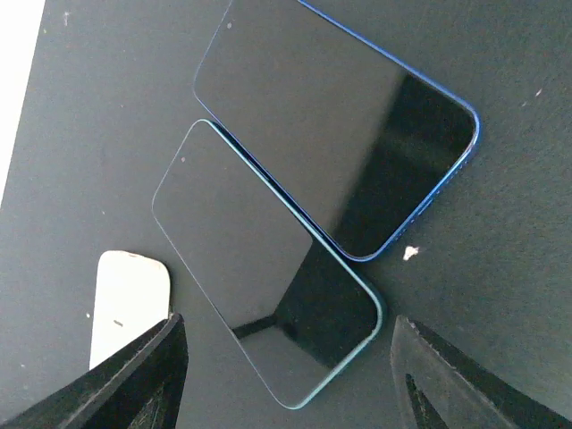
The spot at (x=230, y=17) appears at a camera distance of 18.5 centimetres.
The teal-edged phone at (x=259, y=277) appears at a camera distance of 17.2 centimetres.
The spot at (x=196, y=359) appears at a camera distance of 20.4 centimetres.
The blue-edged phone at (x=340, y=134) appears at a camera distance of 14.7 centimetres.
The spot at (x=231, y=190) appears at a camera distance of 18.4 centimetres.
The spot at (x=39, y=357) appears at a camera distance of 34.8 centimetres.
